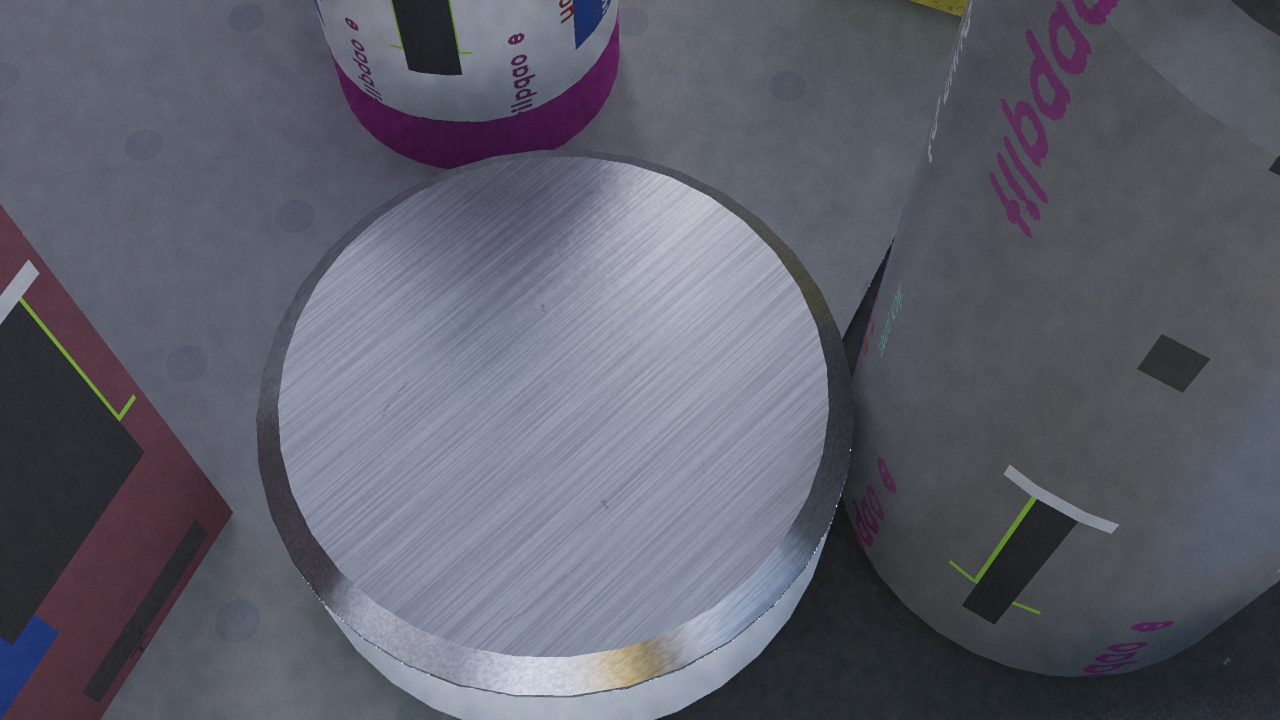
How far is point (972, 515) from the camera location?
178 millimetres

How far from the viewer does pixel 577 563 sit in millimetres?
189

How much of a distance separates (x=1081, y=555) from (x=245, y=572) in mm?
128

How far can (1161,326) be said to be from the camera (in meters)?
0.124

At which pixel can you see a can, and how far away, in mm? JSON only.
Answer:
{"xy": [557, 437], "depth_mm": 197}

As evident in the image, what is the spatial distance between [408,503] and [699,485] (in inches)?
1.55

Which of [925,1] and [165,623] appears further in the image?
[925,1]

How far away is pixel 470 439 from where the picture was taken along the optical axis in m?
0.197

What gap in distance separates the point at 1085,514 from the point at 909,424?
0.027 metres

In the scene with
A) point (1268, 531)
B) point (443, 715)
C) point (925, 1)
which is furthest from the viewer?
point (925, 1)

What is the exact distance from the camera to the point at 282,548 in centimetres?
22.7

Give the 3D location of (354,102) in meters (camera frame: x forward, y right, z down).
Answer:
(0.257, -0.051, -0.046)

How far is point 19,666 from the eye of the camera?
0.186m

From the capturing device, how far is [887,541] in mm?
209

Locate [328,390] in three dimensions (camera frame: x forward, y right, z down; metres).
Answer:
(0.200, -0.044, 0.004)

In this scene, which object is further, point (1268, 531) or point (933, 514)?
point (933, 514)

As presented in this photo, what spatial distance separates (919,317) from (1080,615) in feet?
0.166

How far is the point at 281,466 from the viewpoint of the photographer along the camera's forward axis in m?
0.196
